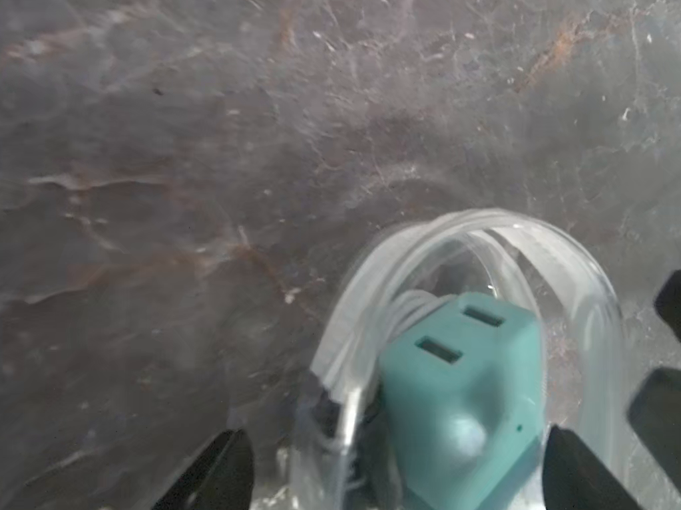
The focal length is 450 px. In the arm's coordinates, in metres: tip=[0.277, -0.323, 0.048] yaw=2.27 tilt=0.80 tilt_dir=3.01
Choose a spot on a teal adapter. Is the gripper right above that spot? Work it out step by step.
Teal adapter: at (460, 405)
Spot straight below the gripper: (358, 434)
Error right in the picture: about 0.014 m
Error up in the picture: about 0.009 m
Picture right, in the arm's axes = (cos(yaw), sin(yaw)) = (cos(2.27), sin(2.27)) = (-0.644, 0.765)
Picture up, in the arm's axes = (-sin(yaw), cos(yaw)) = (-0.765, -0.644)
Move = error right * picture right + error up * picture up = 0.014 * (-0.644, 0.765) + 0.009 * (-0.765, -0.644) = (-0.016, 0.005) m
Target = tip + move = (0.277, -0.323) + (-0.016, 0.005) = (0.261, -0.318) m
Distance to move = sqrt((-0.016)^2 + 0.005^2) = 0.017 m
Lined up (within 0.02 m)? 0.017 < 0.02, so yes
